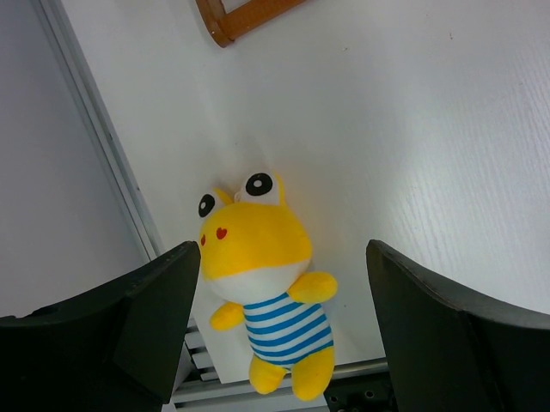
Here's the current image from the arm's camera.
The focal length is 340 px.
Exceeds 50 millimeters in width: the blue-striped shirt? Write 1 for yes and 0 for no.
1
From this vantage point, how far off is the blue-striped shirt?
roughly 290 millimeters
